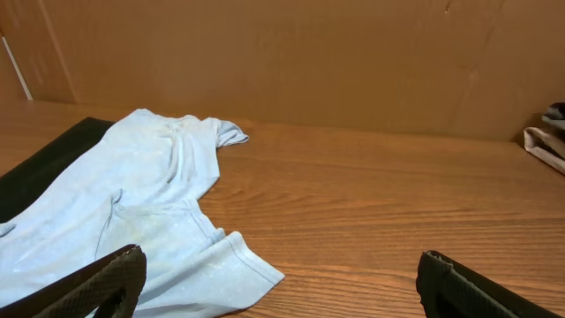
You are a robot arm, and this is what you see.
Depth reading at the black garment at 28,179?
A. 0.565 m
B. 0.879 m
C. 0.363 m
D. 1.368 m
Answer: C
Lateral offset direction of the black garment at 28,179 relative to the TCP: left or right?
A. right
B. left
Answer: B
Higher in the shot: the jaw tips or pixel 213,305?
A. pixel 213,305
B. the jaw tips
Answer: B
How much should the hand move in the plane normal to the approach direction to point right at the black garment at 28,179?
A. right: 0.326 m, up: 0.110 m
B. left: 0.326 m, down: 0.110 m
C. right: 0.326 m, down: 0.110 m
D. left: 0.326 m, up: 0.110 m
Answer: B
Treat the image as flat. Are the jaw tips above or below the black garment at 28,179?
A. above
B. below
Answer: B
